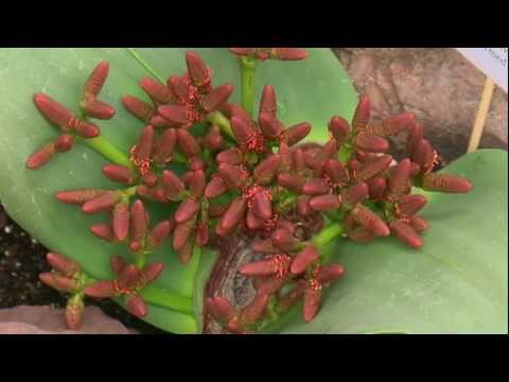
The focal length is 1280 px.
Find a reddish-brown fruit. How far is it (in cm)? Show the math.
Pixel: (445, 184)
Endpoints: (422, 180), (472, 186)
Apparent span = sqrt((472 - 422)^2 + (186 - 180)^2) = 50 px
True span ≈ 3.3 cm
Distance from the camera = focal length * true span / apparent span = 1280 * 3.3 / 50 = 84.5 cm
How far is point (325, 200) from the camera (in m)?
0.799
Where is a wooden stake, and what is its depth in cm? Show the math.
Pixel: (481, 115)
Endpoints: (471, 152), (490, 79)
Apparent span = sqrt((490 - 471)^2 + (152 - 79)^2) = 75 px
True span ≈ 5.5 cm
Distance from the camera = focal length * true span / apparent span = 1280 * 5.5 / 75 = 93.9 cm
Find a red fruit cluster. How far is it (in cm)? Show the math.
Pixel: (252, 188)
Endpoints: (62, 191), (466, 191)
Apparent span = 466 - 62 = 404 px
True span ≈ 26.2 cm
Distance from the camera = focal length * true span / apparent span = 1280 * 26.2 / 404 = 83.0 cm
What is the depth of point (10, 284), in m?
0.980
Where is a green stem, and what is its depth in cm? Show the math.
Pixel: (247, 83)
Endpoints: (247, 57), (251, 117)
Apparent span = sqrt((251 - 247)^2 + (117 - 57)^2) = 60 px
True span ≈ 4.1 cm
Distance from the camera = focal length * true span / apparent span = 1280 * 4.1 / 60 = 87.5 cm
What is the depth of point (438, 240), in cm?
81.2
